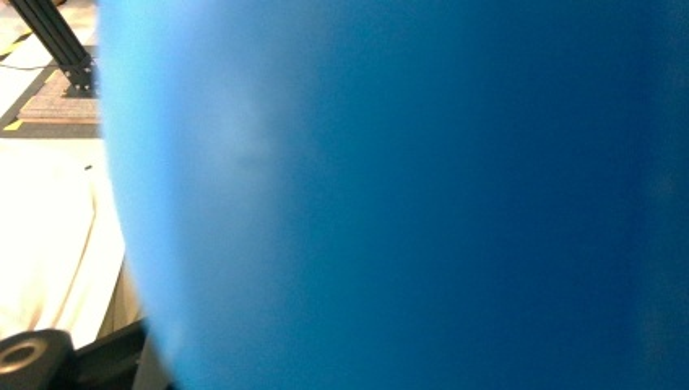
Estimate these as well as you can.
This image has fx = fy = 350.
[INFO] blurred blue bottle (x, y): column 407, row 195
